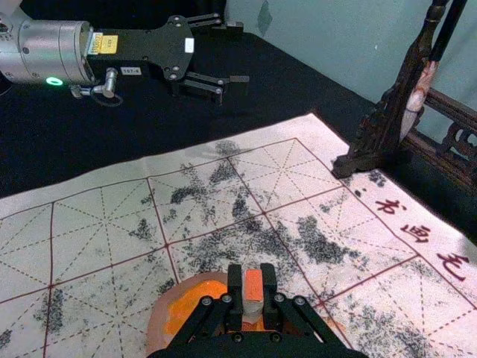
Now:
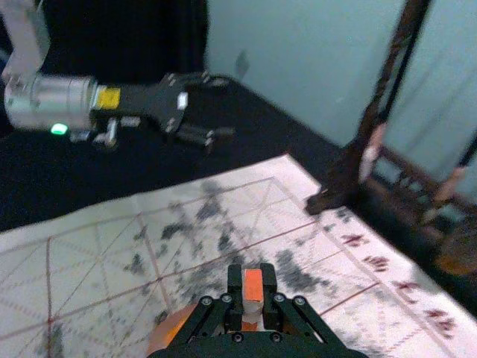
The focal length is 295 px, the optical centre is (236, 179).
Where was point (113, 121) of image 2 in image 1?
[112, 70]
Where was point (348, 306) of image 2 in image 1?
[381, 281]
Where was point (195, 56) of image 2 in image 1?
[214, 12]
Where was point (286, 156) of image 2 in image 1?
[312, 114]
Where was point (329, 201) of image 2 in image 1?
[360, 162]
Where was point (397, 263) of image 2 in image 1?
[442, 233]
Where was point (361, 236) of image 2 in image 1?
[399, 202]
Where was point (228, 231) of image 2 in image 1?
[244, 195]
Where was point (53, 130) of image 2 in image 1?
[48, 81]
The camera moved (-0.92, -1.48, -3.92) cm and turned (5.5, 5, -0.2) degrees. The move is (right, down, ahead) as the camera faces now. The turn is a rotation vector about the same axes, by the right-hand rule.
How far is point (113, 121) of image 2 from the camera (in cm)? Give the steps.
Same point in image 1: (112, 70)
Lens distortion: small
Corrected for the turn = (112, 70) rotated by (-5.5, -5, 0.2) degrees = (85, 97)
Disparity in x = 85 - 113 = -28 px
Pixels from centre = 85 - 236 = -151 px
Depth = (focal length * move right - pixels from centre * move ahead) / disparity = (295 * (-0.92) - (-151) * (-3.92)) / (-28) = (-271.4 - 591.92) / (-28) = -863.32 / (-28) = 30.8 cm
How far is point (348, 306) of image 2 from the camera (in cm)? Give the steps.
Same point in image 1: (381, 281)
Lens distortion: small
Corrected for the turn = (381, 281) rotated by (-5.5, -5, 0.2) degrees = (355, 310)
Disparity in x = 355 - 348 = 7 px, too small to triangulate
Depth ~ 27.4 cm
